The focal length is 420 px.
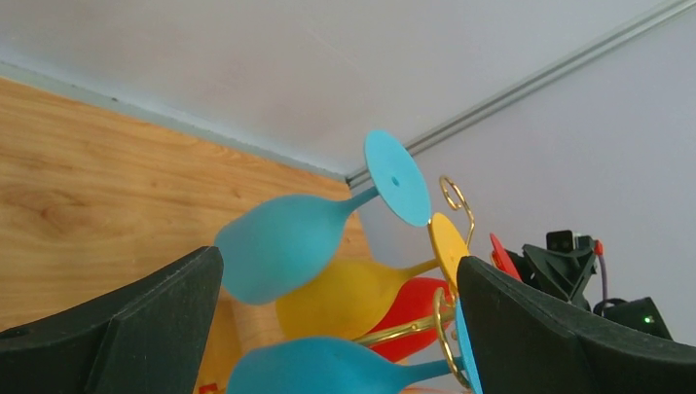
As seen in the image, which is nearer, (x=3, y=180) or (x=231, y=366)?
(x=3, y=180)

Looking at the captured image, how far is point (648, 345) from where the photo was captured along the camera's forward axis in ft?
0.231

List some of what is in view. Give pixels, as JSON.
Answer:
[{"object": "blue glasses", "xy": [283, 244]}]

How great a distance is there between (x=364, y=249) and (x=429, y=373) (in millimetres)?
707

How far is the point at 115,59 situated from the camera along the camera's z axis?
50.4cm

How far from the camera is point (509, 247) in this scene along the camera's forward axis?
0.883m

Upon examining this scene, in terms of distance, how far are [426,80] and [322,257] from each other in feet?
1.775

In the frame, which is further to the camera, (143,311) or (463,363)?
(463,363)

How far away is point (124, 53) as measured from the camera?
500 mm

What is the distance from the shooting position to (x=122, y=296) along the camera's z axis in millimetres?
96

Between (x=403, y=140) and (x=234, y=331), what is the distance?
0.622 metres

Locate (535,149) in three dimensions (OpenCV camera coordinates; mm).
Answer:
(389, -99, 879)

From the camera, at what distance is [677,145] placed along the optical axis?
75.5cm

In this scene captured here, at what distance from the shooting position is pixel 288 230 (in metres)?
0.324

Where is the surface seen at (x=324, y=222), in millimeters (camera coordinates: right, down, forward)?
(-18, 20, 324)

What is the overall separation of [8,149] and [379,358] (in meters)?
0.406

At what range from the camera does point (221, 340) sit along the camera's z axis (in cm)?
48.9

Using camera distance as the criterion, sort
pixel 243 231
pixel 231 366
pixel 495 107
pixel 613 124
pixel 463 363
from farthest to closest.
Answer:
pixel 495 107, pixel 613 124, pixel 231 366, pixel 243 231, pixel 463 363
